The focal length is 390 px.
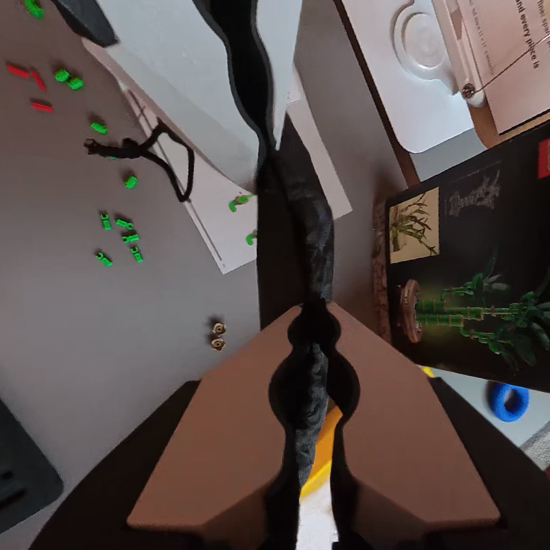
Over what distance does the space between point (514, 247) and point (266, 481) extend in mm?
293

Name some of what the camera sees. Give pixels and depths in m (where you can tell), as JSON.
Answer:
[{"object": "blue ring", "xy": [507, 401]}, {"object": "open instruction booklet", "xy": [223, 239], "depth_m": 0.439}]

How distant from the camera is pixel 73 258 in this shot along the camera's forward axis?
0.40 m

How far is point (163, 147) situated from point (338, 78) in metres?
0.22

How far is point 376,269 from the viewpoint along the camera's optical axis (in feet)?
1.55

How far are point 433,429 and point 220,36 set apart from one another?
99mm

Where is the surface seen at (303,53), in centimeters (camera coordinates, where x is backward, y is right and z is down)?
(-47.8, 3.8, -24.0)

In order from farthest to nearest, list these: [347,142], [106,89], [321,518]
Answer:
[347,142]
[106,89]
[321,518]

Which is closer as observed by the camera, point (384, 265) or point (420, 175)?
point (384, 265)

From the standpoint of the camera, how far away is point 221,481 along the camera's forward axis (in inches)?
2.65

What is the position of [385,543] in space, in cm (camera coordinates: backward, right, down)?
(-6.0, 2.0, 4.8)

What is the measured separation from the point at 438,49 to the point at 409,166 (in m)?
0.14

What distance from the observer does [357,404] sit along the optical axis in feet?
0.27

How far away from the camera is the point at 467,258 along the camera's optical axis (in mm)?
331

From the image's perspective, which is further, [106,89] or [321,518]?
[106,89]

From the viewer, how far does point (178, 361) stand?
416 mm

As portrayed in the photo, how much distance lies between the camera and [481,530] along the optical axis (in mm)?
53

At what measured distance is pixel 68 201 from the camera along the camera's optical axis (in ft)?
1.33
